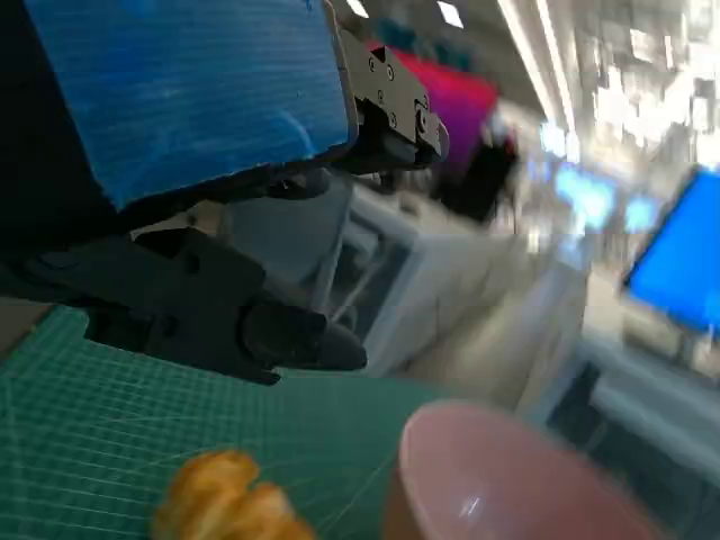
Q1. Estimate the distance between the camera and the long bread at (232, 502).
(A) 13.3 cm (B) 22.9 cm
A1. B

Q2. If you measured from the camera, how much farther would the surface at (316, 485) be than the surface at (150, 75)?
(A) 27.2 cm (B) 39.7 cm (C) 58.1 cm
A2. A

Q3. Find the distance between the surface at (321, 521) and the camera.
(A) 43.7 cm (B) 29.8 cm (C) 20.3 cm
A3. B

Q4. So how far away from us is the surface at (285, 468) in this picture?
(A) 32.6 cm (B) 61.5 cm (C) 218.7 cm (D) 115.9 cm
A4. A

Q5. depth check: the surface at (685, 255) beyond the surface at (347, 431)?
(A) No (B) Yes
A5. B

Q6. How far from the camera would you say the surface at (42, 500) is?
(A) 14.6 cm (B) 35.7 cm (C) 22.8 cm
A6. C

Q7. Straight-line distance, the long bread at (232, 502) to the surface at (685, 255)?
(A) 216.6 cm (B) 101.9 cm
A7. B

